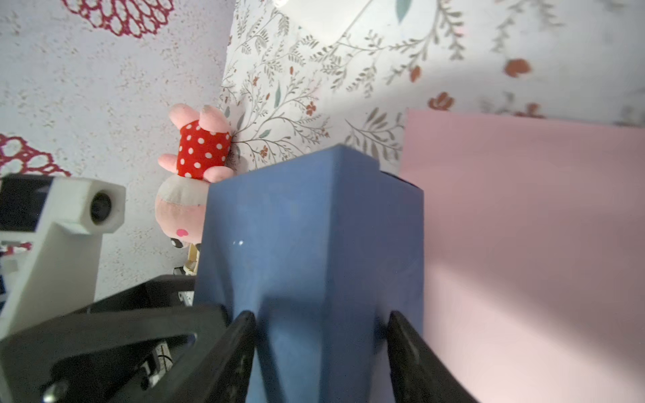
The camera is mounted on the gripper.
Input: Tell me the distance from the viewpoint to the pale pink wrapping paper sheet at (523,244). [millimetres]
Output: 115mm or so.
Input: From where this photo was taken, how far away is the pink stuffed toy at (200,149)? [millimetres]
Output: Roughly 316mm.
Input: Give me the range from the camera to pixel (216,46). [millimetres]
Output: 454mm.
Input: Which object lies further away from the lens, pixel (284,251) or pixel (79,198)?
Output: Pixel (79,198), it's more distant.
